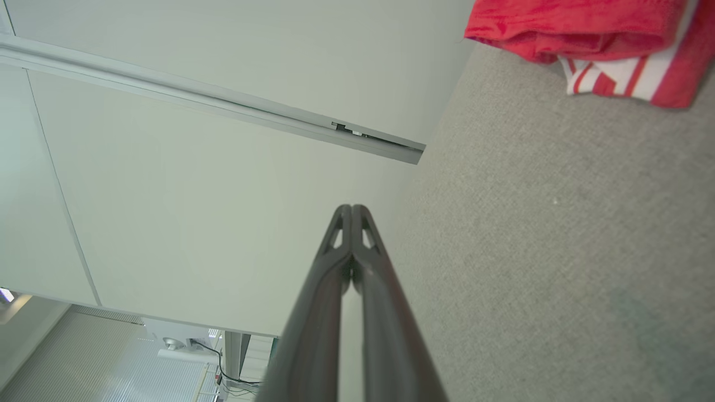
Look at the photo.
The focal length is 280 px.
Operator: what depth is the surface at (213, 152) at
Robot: About 73.0 centimeters.
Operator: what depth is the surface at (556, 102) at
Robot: About 18.5 centimeters.
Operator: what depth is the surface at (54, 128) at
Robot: About 68.0 centimeters.
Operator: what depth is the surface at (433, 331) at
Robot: About 26.5 centimeters.
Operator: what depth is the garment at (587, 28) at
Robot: About 11.9 centimeters.
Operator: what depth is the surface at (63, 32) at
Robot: About 56.0 centimeters.
